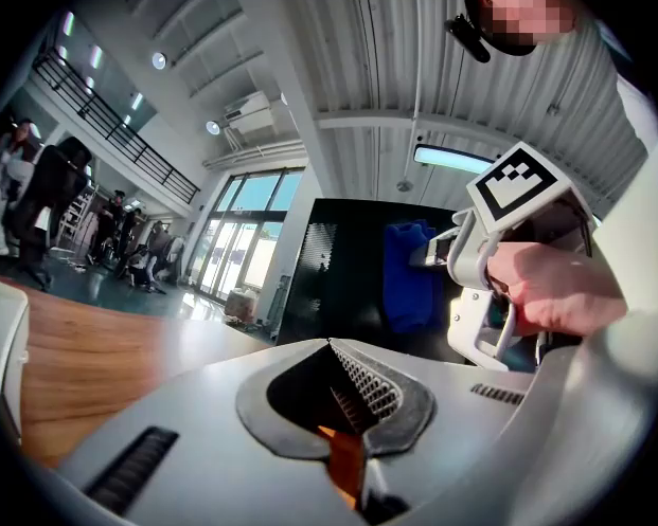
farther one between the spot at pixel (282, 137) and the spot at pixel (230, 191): spot at pixel (230, 191)
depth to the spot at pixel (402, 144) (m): 1.56
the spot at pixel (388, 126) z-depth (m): 1.24
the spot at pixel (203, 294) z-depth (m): 3.80
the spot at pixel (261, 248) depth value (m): 3.92
